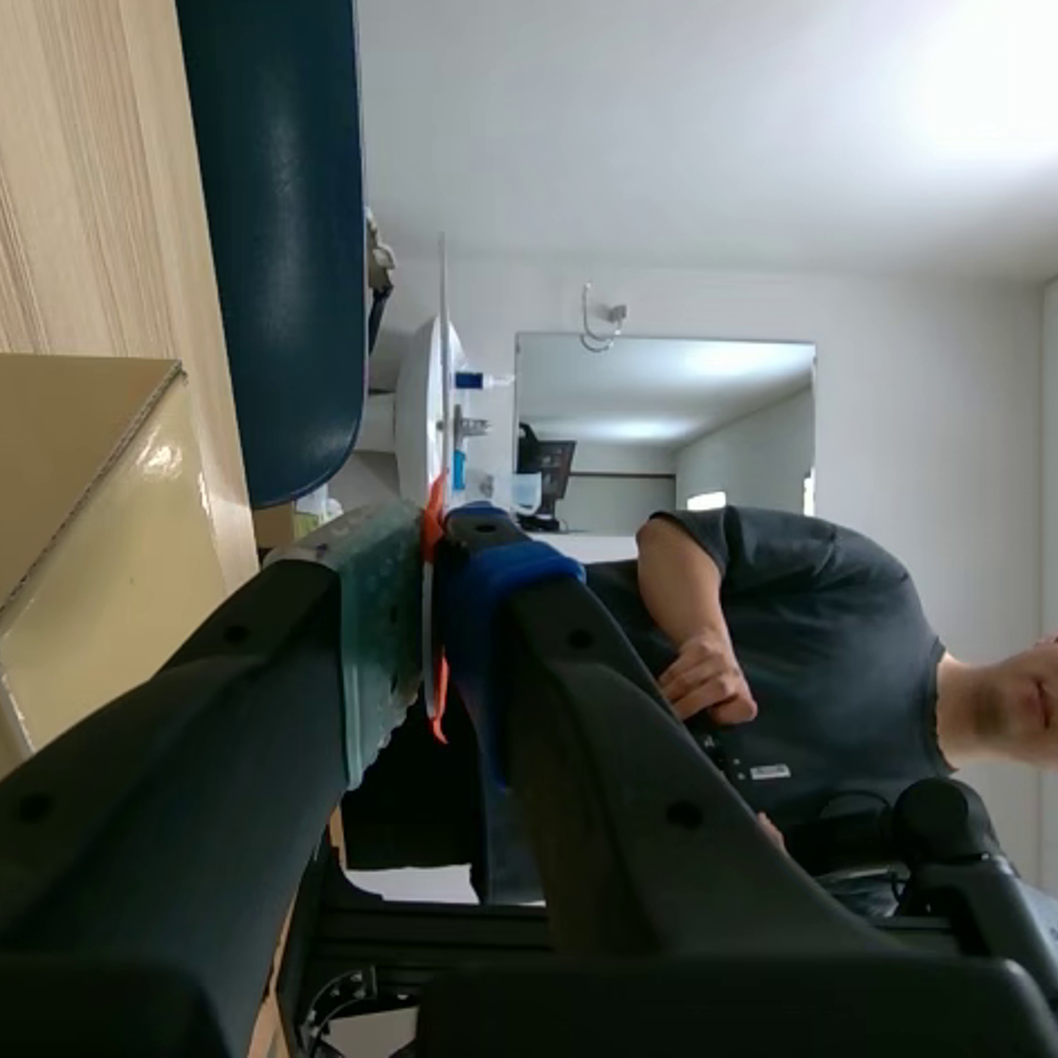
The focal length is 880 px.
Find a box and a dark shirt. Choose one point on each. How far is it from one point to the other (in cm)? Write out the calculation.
Box: at (3, 562), depth ≈ 14.3 cm
Dark shirt: at (836, 643), depth ≈ 107.9 cm
Gap across the image ≈ 50.0 cm
Depth gap = 107.9 - 14.3 = 93.6 cm
Total distance = sqrt(gap across the image^2 + depth gap^2) = sqrt(50.0^2 + 93.6^2) = 106.1 cm
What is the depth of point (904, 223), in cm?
227.8
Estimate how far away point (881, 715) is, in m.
1.083
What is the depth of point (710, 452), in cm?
312.5
